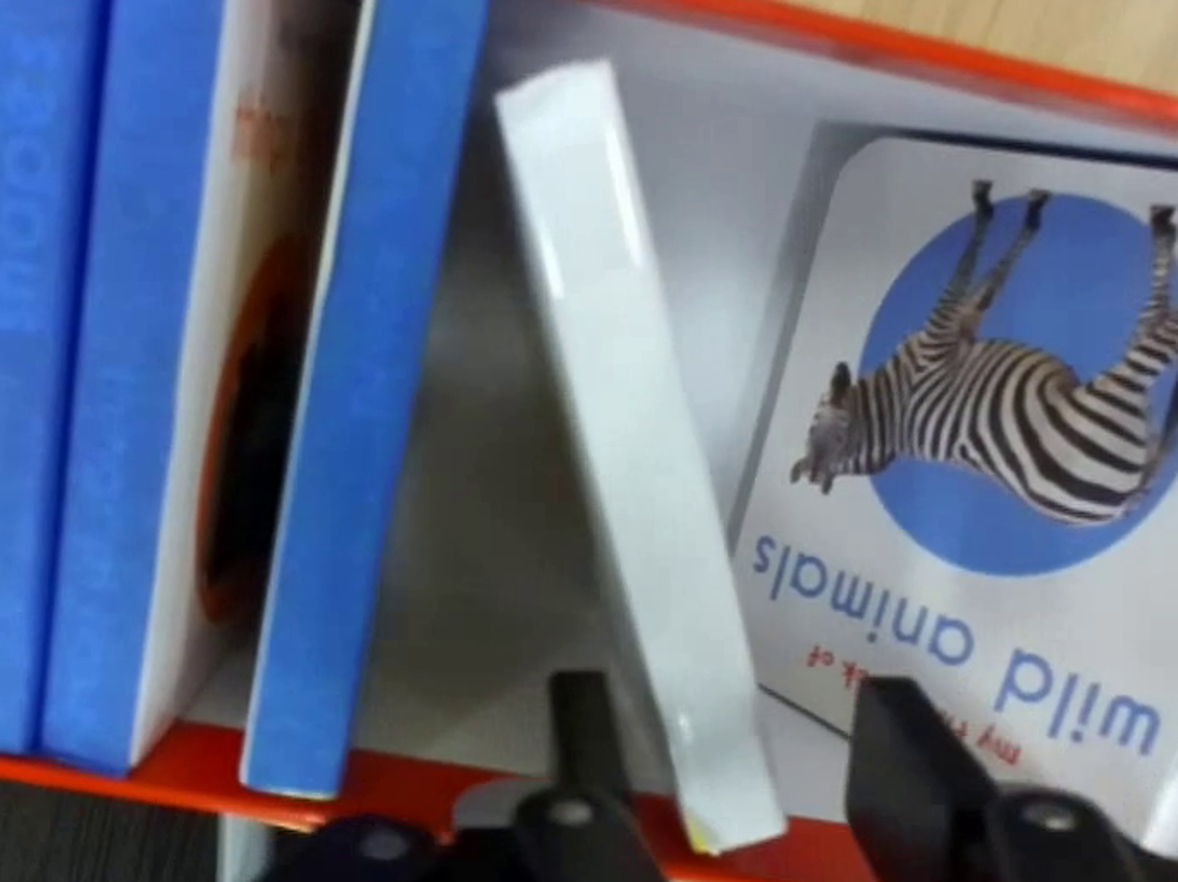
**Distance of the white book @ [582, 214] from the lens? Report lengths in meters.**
0.14 meters.

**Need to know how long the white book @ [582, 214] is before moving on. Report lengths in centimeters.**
10 centimeters.

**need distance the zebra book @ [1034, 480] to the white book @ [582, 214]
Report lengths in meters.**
0.09 meters.

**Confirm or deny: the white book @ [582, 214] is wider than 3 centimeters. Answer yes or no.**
No.

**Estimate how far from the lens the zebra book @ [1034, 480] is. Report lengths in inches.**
8 inches.

